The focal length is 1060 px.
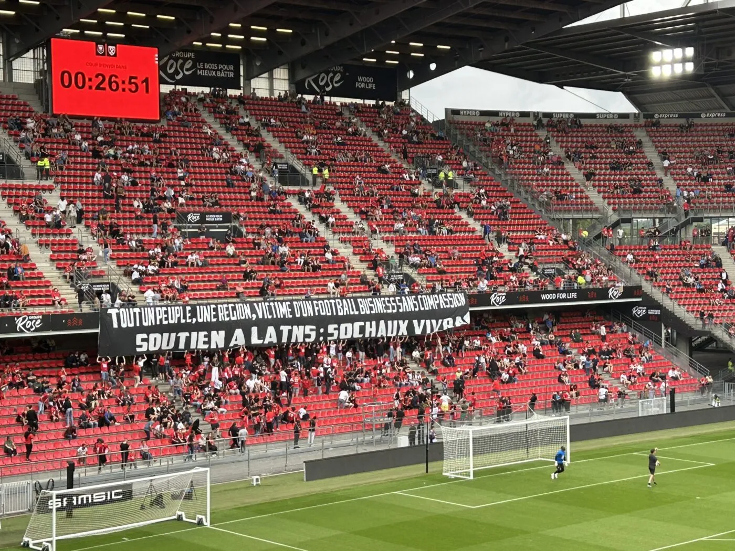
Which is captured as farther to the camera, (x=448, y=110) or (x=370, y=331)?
(x=448, y=110)

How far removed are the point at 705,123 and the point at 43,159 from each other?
139ft

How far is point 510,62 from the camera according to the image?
64.1 meters

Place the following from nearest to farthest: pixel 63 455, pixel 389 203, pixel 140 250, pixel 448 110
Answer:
pixel 63 455 → pixel 140 250 → pixel 389 203 → pixel 448 110

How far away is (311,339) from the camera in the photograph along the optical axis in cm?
4078

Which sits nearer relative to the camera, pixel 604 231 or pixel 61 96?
pixel 61 96

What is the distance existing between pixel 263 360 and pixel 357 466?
25.2 ft

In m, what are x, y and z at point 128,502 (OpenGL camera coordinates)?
(-6.22, -5.94, -27.53)

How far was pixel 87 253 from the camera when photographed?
39312 millimetres

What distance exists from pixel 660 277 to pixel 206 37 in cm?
2611

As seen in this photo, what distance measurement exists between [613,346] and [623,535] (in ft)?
80.6

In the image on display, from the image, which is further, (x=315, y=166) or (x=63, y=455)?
(x=315, y=166)

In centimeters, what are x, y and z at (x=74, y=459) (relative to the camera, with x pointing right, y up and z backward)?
(-890, -560, -3203)

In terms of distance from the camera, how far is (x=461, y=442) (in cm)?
3506

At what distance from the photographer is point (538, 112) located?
6538 cm

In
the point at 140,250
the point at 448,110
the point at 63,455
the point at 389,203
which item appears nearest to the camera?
the point at 63,455

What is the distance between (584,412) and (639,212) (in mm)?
19366

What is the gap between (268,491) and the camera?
31.7 meters

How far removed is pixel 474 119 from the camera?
63.8 metres

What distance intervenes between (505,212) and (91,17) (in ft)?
73.4

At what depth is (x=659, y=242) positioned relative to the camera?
57.4 meters

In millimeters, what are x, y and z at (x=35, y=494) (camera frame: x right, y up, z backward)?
(-8943, -5889, -28422)

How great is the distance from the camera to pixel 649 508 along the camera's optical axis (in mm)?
29047
